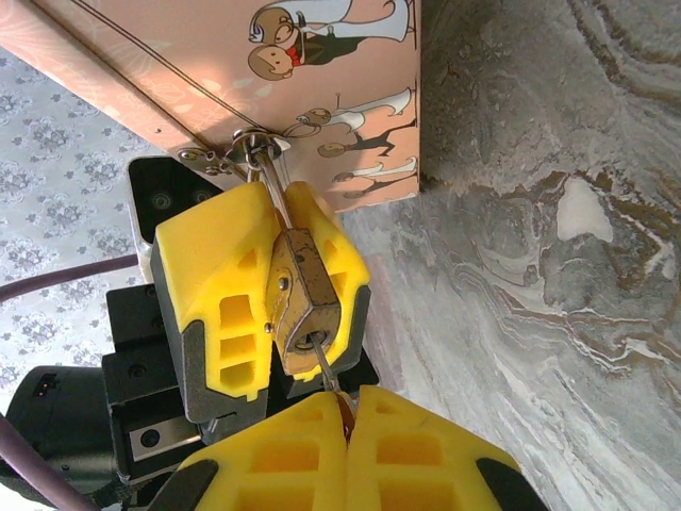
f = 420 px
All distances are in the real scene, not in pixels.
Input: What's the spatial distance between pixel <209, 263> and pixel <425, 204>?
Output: Roughly 158 mm.
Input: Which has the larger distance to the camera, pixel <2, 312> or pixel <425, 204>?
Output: Pixel <2, 312>.
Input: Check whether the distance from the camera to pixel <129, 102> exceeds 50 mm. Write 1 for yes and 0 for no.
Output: 1
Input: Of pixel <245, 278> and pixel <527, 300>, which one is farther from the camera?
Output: Pixel <527, 300>.
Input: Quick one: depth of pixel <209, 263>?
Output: Roughly 106 mm.
